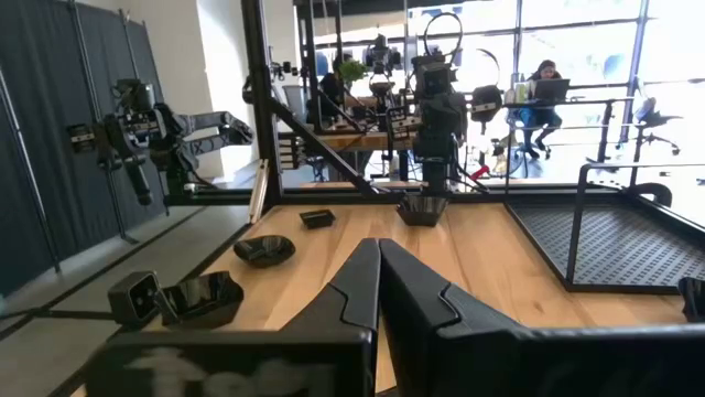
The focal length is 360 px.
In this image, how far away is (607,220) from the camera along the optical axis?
61.7 centimetres

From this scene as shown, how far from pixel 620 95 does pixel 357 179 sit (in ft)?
14.911

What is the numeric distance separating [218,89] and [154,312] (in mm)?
3934

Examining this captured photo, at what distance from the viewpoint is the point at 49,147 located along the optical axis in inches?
93.52

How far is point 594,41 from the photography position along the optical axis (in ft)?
12.963

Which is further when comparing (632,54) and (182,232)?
(632,54)

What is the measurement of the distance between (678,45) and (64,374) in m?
5.667

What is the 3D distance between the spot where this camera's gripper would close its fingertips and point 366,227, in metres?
0.554

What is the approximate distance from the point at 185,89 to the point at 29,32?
1.422 metres

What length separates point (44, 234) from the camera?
2.331 m

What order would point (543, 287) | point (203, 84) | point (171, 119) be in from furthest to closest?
point (203, 84) > point (171, 119) > point (543, 287)

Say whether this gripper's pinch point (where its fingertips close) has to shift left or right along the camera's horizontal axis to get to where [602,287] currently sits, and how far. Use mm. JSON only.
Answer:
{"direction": "right", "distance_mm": 285}

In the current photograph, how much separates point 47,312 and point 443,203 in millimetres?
2333

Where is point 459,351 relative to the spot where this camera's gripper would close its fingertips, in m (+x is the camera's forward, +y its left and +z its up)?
(-0.057, -0.006, -0.004)

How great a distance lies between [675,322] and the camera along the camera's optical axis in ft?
1.189

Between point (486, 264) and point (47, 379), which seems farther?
point (47, 379)

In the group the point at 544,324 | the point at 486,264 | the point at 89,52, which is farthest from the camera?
the point at 89,52

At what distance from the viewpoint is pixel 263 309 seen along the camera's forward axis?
0.431 metres

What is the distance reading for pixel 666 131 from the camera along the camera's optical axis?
3.941 m

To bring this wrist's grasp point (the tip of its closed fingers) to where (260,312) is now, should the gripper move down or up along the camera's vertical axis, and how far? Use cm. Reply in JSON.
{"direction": "down", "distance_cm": 11.9}

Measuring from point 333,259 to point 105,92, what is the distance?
308.7 centimetres

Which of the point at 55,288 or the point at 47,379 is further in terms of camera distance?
the point at 55,288

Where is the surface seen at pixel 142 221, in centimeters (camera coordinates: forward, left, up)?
(319.1, 186.0, -22.5)

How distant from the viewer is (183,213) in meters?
3.506

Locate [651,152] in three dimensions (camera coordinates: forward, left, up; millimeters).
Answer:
(4037, -3424, 490)

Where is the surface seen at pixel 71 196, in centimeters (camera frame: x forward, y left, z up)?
(251.8, 198.2, -0.7)

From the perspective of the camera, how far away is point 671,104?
12.729ft
